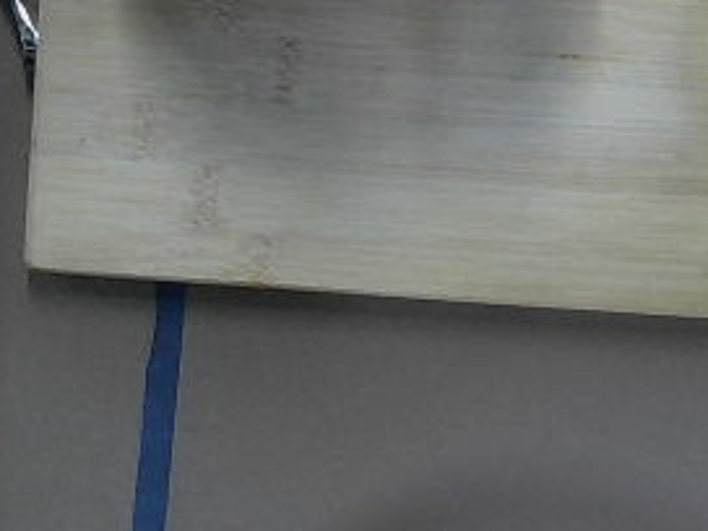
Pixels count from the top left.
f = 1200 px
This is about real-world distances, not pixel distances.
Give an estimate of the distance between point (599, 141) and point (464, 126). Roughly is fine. I get 4 cm.
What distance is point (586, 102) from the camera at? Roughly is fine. About 36 cm.
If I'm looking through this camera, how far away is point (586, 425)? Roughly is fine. It's about 38 cm away.
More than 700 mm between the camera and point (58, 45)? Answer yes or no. No
